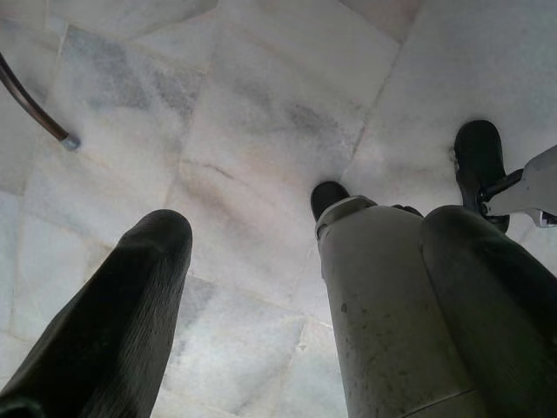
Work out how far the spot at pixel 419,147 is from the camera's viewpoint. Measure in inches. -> The spot at pixel 419,147 appears at a camera distance of 22.5 inches.
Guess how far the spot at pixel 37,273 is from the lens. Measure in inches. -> The range from the camera to the spot at pixel 37,273 is 26.4 inches.
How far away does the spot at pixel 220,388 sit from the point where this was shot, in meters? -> From the viewpoint of this photo, the spot at pixel 220,388 is 0.665 meters away.
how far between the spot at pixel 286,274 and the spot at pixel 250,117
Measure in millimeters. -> Measured point to point, the spot at pixel 286,274 and the spot at pixel 250,117 are 277 millimeters apart.
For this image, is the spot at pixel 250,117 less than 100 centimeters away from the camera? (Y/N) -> Y.
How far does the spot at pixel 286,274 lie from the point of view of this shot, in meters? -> The spot at pixel 286,274 lies at roughly 0.619 meters from the camera.
